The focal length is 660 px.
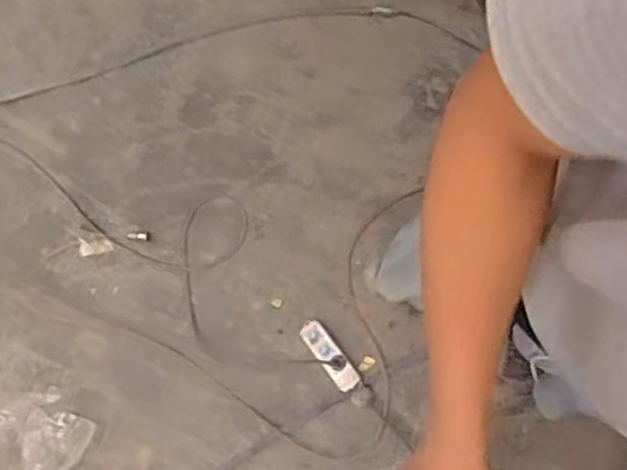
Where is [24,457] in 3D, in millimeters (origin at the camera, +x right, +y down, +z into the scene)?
(-645, 498, 1473)

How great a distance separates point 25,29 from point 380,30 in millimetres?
893

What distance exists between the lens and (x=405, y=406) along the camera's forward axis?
145.3 centimetres

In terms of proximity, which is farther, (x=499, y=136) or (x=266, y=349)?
(x=266, y=349)

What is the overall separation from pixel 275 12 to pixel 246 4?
0.252 ft

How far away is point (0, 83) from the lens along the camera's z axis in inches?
64.07

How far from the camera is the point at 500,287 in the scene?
0.42 metres

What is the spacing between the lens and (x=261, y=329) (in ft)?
4.91

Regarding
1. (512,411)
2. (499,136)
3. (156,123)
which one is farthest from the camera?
(156,123)

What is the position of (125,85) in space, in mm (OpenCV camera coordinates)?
(-467, -370, 1631)

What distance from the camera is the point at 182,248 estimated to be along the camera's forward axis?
1.55 m

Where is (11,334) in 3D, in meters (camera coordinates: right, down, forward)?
(-0.706, 0.232, 1.540)

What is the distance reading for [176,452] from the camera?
1.47 metres

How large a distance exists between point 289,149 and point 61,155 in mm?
548

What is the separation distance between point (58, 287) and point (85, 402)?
0.904 ft

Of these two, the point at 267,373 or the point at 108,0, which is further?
the point at 108,0

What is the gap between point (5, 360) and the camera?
153.1 cm

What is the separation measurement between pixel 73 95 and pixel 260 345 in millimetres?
767

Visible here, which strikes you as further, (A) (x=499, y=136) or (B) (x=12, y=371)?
(B) (x=12, y=371)

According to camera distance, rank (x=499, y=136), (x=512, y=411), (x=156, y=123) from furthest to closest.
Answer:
(x=156, y=123)
(x=512, y=411)
(x=499, y=136)

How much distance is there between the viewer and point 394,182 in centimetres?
155.6

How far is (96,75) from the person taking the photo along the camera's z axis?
1565mm

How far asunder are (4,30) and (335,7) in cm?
83.2
